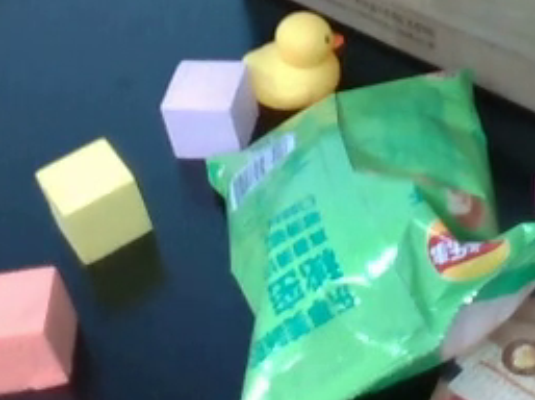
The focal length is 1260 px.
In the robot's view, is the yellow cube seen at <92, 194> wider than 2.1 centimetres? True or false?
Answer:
true
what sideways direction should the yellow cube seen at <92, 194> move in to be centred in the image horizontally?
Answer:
right
